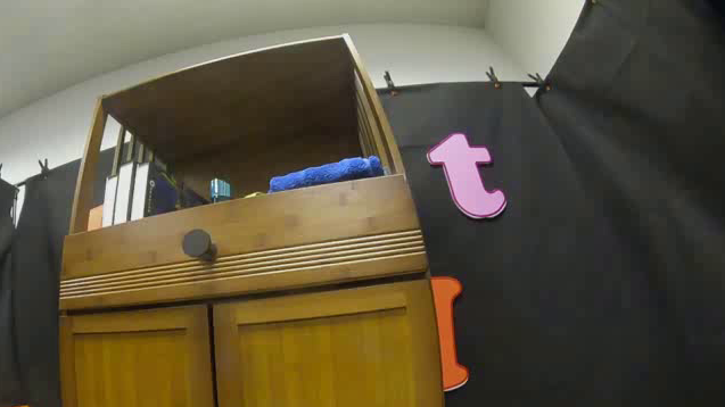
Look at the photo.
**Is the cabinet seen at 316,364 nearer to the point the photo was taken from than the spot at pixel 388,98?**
yes

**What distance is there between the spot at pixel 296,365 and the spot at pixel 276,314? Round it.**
approx. 8 centimetres

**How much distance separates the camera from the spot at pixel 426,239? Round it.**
approx. 101 centimetres

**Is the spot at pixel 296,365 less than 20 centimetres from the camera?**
no

